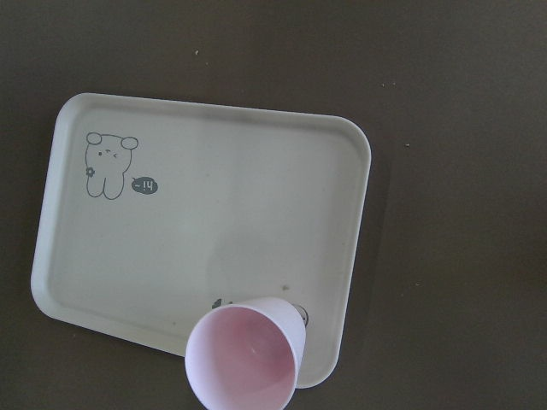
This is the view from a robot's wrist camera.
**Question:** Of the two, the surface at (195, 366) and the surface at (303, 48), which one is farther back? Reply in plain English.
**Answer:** Probably the surface at (303, 48).

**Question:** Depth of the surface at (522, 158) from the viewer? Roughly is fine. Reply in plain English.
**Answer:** Depth: 29cm.

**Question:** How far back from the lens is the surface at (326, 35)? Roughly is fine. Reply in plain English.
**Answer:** Maybe 33cm.

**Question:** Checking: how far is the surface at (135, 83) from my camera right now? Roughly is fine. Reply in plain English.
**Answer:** About 38cm from the camera.

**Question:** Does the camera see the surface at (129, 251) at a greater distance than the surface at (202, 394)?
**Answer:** Yes.

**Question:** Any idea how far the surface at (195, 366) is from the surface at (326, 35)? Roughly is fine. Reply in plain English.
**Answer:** About 28cm apart.

